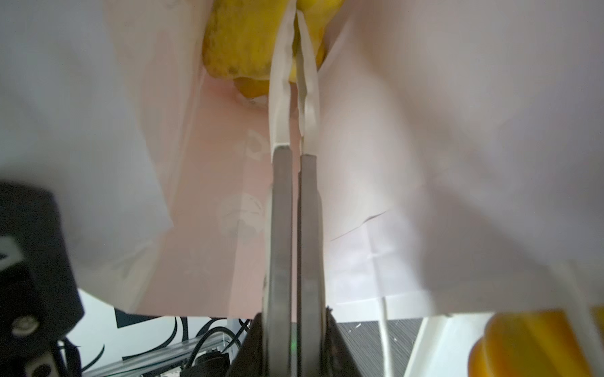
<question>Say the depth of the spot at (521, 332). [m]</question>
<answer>Somewhere near 0.092 m.</answer>
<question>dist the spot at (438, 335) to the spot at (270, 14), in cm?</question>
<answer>Best guess: 21.1 cm.</answer>
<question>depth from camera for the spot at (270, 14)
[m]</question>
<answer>Roughly 0.129 m.</answer>
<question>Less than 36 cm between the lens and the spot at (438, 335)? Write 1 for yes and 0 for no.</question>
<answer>1</answer>
